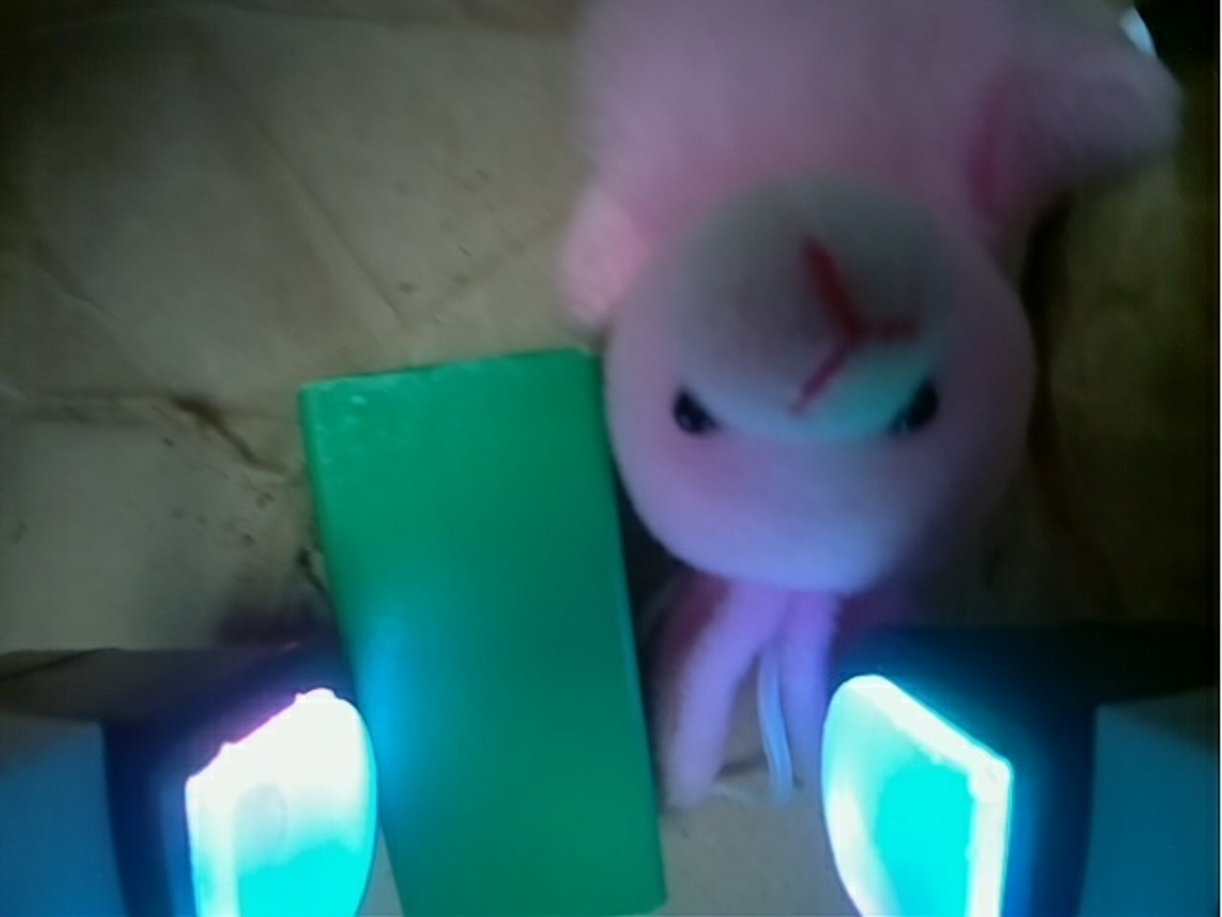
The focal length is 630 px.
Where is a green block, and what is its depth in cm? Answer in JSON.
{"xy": [480, 610], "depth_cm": 7.3}
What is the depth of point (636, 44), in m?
0.074
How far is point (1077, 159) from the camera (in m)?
0.068
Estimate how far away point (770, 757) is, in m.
0.081
